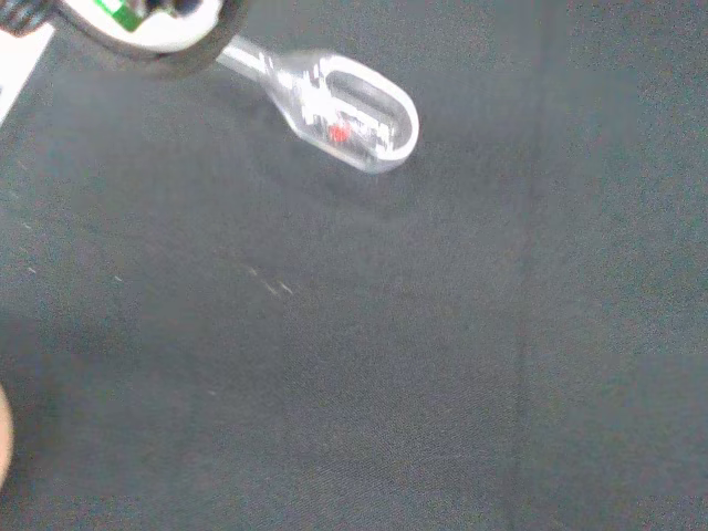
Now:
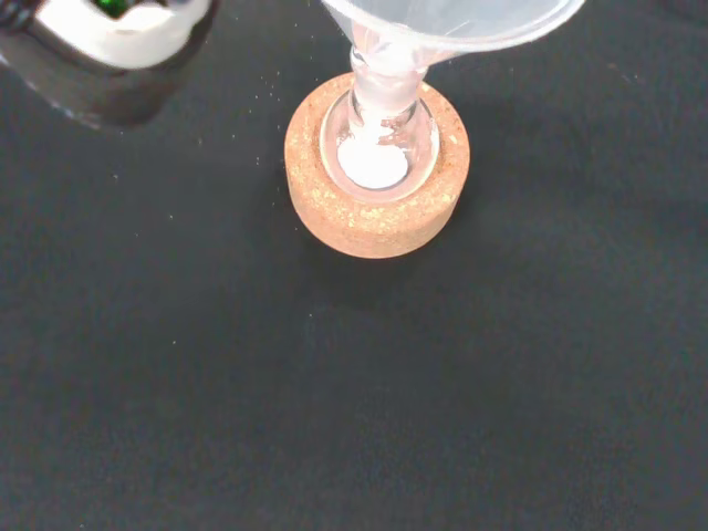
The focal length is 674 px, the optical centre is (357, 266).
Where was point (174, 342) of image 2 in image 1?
out of view
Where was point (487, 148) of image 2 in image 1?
[64, 395]
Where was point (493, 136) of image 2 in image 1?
[77, 377]
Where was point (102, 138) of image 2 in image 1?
out of view
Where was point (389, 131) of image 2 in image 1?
out of view
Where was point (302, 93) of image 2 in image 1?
out of view
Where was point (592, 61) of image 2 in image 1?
[228, 267]
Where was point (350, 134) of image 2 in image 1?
out of view
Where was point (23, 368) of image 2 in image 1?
out of view
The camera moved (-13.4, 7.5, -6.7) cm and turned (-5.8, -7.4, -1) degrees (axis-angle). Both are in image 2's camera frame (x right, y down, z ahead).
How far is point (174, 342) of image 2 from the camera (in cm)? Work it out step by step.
Match in image 1: out of view, so can't triangulate
Estimated depth ≈ 28.5 cm
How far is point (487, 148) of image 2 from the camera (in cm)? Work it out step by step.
Match in image 1: (64, 395)
Lens distortion: small
Without the rotation = (64, 395) rotated by (5.8, 7.4, 1) degrees = (164, 317)
Disparity in x = 164 - 487 = -323 px
Pixels from centre = 164 - 357 = -193 px
Depth = (focal length * move right - pixels from centre * move ahead) / disparity = (674 * (-13.4) - (-193) * (-6.7)) / (-323) = (-9031.6 - 1293.1) / (-323) = -10324.7 / (-323) = 32.0 cm
